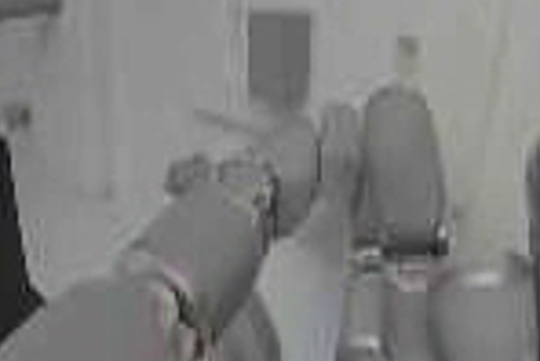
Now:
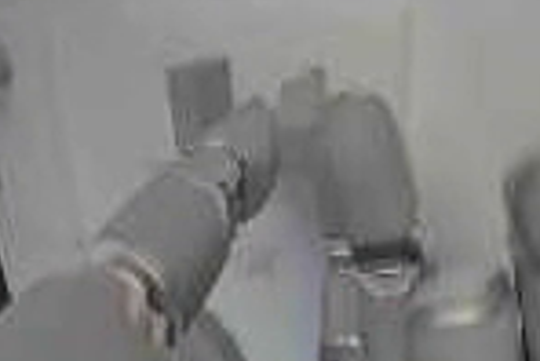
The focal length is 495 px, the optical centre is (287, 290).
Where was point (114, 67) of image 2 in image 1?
[178, 10]
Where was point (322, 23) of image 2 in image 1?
out of view
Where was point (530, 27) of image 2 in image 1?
out of view
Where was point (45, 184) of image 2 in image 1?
[83, 123]
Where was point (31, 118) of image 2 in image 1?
[77, 52]
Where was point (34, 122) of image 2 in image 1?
[81, 56]
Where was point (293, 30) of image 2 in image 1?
out of view
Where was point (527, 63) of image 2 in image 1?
out of view
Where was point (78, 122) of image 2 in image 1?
[128, 63]
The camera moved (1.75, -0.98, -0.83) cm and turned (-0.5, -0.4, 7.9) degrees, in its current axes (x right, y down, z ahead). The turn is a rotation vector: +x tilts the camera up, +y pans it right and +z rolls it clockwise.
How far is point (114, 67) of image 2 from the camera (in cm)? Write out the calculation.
Same point in image 1: (178, 10)
Lens distortion: too large to triangulate
Depth ~ 18.9 cm
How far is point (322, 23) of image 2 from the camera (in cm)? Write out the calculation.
Same point in image 1: out of view, so can't triangulate
Depth ~ 12.9 cm
